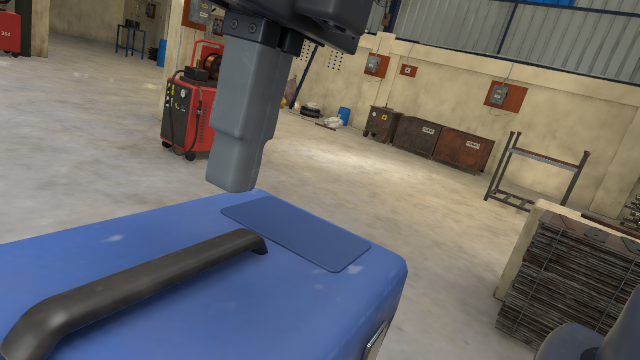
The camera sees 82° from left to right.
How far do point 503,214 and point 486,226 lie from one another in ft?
2.635

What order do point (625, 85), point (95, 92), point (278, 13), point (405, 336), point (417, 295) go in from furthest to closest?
1. point (625, 85)
2. point (95, 92)
3. point (417, 295)
4. point (405, 336)
5. point (278, 13)

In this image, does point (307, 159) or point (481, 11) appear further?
point (481, 11)

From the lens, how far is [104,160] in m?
2.939

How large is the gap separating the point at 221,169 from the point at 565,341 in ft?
1.452

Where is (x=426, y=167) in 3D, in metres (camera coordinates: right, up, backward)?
(1.746, 0.205, -6.082)

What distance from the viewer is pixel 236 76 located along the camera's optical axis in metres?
0.172

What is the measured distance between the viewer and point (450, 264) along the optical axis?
8.942 feet

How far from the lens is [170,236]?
28.1 centimetres

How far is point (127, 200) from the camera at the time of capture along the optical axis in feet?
7.888

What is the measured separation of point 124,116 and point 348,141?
3.558 meters

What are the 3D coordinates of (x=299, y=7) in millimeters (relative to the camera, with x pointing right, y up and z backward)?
(-8, 70, -151)

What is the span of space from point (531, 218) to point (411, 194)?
206.5 cm

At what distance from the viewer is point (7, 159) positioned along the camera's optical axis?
2.527 metres

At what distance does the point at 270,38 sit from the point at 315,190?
11.108ft

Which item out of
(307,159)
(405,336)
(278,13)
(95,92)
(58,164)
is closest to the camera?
(278,13)

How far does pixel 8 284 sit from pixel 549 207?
2.598m

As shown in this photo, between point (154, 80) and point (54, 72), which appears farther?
point (154, 80)

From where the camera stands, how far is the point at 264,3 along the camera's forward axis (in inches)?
5.53

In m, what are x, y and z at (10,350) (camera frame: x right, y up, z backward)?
(-0.130, -0.072, -0.156)

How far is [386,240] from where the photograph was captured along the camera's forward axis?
9.339 feet

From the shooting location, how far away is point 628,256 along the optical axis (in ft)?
5.560
